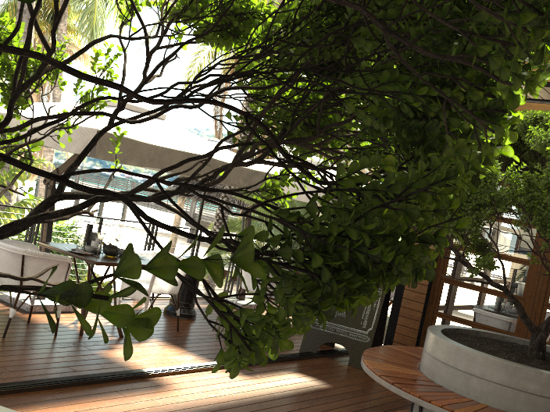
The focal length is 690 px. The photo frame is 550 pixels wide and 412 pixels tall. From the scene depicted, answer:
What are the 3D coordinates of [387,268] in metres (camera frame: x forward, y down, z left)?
(0.94, 0.08, -0.15)

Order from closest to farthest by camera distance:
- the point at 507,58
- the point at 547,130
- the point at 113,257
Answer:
the point at 507,58
the point at 547,130
the point at 113,257

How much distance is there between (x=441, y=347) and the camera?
5.21 metres

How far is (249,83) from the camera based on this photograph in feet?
5.86

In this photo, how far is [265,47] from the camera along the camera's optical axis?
4.62 ft

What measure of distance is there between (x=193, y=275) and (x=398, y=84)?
80 centimetres

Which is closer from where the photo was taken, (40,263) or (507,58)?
(507,58)

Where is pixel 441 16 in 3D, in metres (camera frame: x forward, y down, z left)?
(1.02, -0.28, -0.24)

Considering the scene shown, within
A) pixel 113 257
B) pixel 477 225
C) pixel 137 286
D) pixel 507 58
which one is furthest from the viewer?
pixel 113 257

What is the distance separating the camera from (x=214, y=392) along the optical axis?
5569mm

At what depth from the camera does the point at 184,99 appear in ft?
3.44

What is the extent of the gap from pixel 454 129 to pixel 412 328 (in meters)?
7.99

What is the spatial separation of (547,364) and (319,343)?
302 cm

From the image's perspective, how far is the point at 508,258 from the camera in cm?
845

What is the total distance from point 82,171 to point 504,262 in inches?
323

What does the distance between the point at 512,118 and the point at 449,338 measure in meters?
4.84

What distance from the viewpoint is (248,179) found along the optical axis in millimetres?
6638

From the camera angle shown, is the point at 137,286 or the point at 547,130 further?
the point at 547,130

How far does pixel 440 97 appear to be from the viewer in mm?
1182

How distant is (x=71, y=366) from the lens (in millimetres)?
5475

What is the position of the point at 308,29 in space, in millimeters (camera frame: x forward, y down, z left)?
(1444, -367, -69)

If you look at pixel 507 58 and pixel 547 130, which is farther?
pixel 547 130

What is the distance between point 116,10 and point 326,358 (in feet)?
82.1
